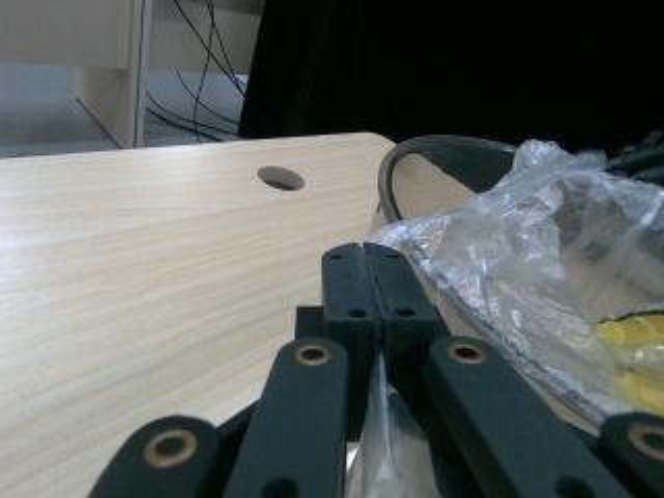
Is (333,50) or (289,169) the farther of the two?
(333,50)

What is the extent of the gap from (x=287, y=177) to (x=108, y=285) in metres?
0.25

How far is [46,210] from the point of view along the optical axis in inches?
12.56

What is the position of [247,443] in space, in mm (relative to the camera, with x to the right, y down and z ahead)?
(-10, 23, 54)

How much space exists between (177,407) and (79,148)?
169.1cm

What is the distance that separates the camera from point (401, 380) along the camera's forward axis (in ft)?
0.27

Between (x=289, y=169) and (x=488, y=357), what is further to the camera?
(x=289, y=169)

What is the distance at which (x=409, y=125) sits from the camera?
4.547ft

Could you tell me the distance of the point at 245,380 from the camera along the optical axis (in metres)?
0.26

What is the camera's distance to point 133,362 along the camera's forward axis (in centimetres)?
24.2

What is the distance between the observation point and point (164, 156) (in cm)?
43.3

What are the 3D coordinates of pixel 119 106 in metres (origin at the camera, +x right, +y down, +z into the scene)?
(-0.779, -0.521, 1.627)

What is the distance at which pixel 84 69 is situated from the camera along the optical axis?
69.89 inches

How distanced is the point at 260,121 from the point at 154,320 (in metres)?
1.47

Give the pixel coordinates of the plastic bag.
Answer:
(611, 250)

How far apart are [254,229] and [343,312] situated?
306 mm

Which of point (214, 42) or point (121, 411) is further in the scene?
point (214, 42)

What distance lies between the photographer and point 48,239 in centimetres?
29.7
